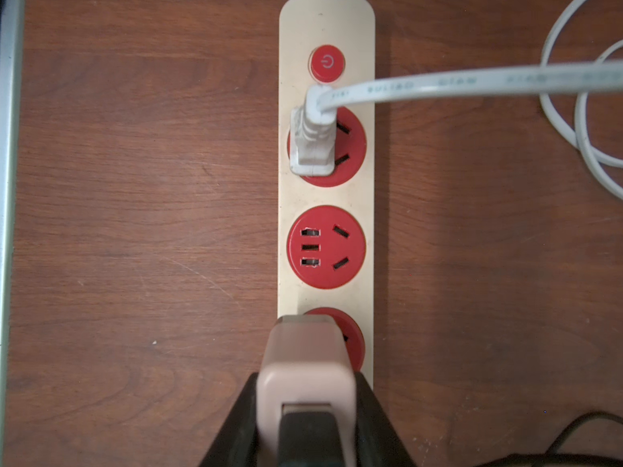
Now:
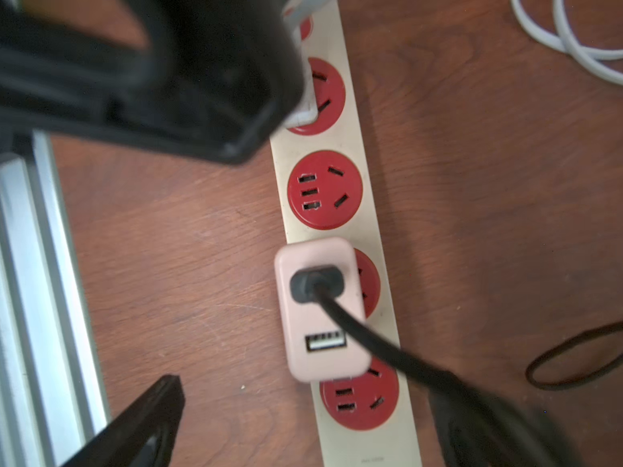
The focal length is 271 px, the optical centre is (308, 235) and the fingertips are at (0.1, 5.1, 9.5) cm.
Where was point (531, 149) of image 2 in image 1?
[502, 216]
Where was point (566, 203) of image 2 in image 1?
[512, 278]
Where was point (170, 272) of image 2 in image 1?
[114, 203]
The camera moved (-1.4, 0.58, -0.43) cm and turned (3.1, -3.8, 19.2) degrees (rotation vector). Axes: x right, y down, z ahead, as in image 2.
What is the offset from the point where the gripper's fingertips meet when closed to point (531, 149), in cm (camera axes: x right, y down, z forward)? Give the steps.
Same point in image 1: (502, 216)
Lens distortion: small
Without the rotation = (502, 216) rotated by (-3.1, 3.8, -19.2) degrees = (513, 162)
Shift in x = 513 - 531 = -18 px
Pixels from centre = 513 - 308 = 205 px
Depth = (focal length * move right - pixels from centre * move ahead) / shift = (271 * (-1.4) - 205 * (-0.43)) / (-18) = (-379.4 - (-88.15)) / (-18) = -291.25 / (-18) = 16.2 cm
Right of the camera: about 13.4 cm
Down from the camera: about -4.8 cm
Offset = (right, down, depth) - fingertips = (13.4, -4.8, 16.2) - (0.1, 5.1, 9.5) = (13.3, -9.9, 6.7) cm
Between the fingers? no
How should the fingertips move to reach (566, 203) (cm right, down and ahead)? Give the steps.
Same point in image 1: (512, 278)
Lens distortion: small
Without the rotation = (512, 278) rotated by (-3.1, 3.8, -19.2) degrees = (548, 219)
Shift in x = 548 - 566 = -18 px
Pixels from centre = 548 - 308 = 240 px
Depth = (focal length * move right - pixels from centre * move ahead) / shift = (271 * (-1.4) - 240 * (-0.43)) / (-18) = (-379.4 - (-103.2)) / (-18) = -276.2 / (-18) = 15.3 cm
Right of the camera = (x - centre x) * depth / focal length = (566 - 308) * 15.3 / 271 = 14.6 cm
Down from the camera = (y - centre y) * depth / focal length = (203 - 235) * 15.3 / 271 = -1.8 cm
Offset = (right, down, depth) - fingertips = (14.6, -1.8, 15.3) - (0.1, 5.1, 9.5) = (14.5, -6.9, 5.8) cm
Between the fingers? no
